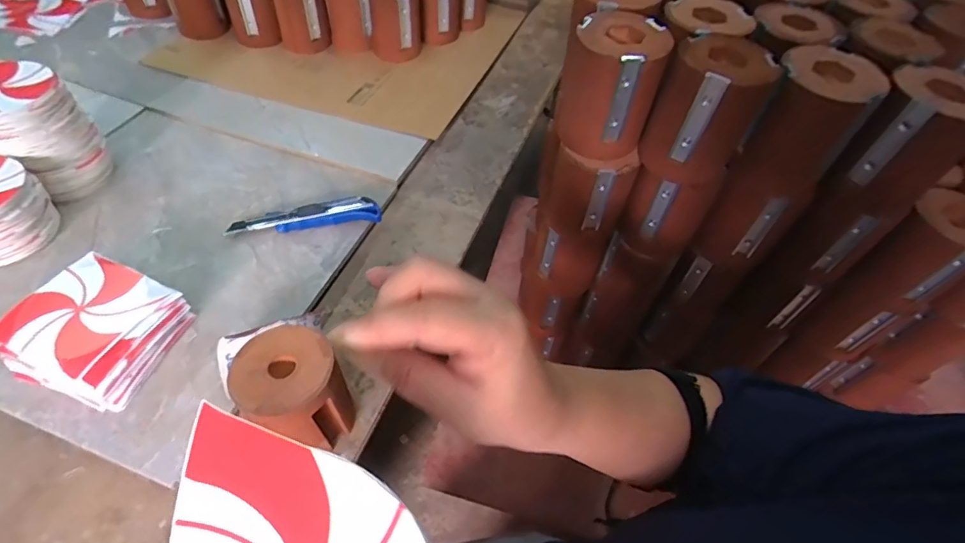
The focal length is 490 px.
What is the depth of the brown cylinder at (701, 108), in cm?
42.8
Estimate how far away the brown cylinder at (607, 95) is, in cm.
44.3
